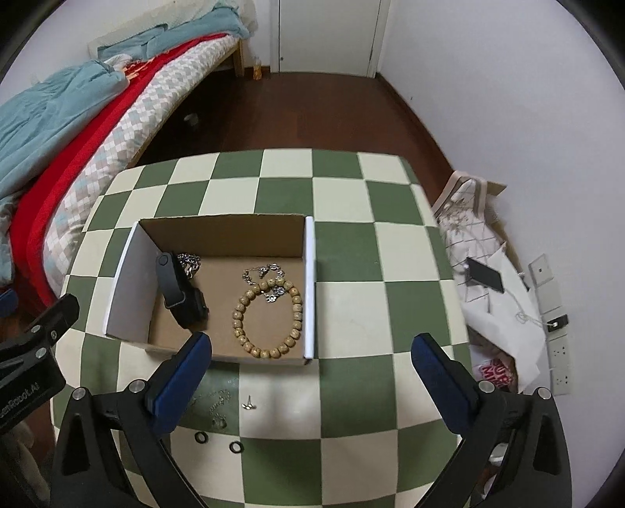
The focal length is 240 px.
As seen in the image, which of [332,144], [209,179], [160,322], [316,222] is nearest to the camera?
[160,322]

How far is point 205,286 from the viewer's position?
0.233 metres

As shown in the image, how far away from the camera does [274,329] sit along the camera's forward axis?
0.716 ft

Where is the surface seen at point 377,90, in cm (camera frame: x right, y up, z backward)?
(51.8, 137.2, -146.5)

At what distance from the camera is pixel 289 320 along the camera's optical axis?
8.78 inches

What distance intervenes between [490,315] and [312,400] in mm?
487

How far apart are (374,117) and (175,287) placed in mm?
1454

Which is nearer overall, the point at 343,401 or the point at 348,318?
the point at 343,401

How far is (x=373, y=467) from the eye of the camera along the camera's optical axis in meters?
0.160

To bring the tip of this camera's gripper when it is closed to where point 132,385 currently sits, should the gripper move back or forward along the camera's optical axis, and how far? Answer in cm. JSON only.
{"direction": "back", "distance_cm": 6.9}

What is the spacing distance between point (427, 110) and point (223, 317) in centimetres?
142.2

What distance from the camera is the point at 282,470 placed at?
0.157m

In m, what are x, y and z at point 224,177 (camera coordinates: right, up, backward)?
(-0.121, 0.124, -0.307)

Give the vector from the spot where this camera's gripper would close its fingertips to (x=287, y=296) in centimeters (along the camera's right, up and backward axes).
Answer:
(-2.4, 0.6, -10.5)

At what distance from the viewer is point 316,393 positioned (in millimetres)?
194

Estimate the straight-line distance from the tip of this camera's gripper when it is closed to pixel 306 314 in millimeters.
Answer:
30

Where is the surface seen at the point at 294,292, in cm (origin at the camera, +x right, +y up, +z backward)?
(-1.6, -2.6, -23.2)

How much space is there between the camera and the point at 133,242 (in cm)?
18.0

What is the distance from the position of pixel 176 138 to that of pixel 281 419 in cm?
138.1

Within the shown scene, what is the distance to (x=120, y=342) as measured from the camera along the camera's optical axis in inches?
7.66

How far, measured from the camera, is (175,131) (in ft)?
3.511

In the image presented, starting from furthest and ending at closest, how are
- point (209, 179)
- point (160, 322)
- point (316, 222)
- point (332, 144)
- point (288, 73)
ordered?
point (288, 73), point (332, 144), point (209, 179), point (316, 222), point (160, 322)

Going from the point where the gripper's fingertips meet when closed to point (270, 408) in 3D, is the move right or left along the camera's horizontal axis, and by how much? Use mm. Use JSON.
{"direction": "left", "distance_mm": 37}

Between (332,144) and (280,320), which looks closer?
(280,320)

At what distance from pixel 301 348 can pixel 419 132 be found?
4.640 ft

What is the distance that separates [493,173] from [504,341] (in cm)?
62.4

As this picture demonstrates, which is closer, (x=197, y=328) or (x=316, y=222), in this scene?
(x=197, y=328)
